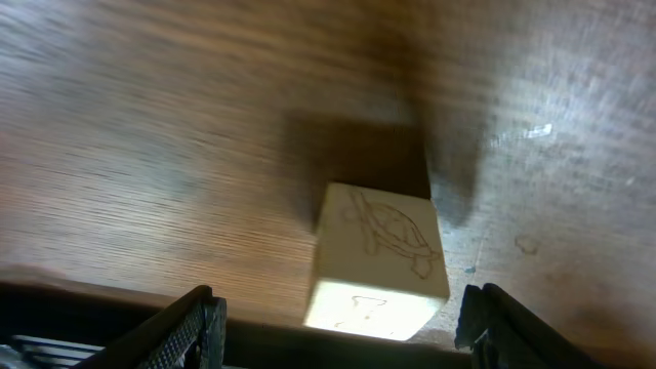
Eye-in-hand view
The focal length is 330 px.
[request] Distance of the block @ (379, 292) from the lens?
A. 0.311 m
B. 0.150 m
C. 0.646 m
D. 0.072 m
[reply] D
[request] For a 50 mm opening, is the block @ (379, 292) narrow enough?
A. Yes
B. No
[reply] A
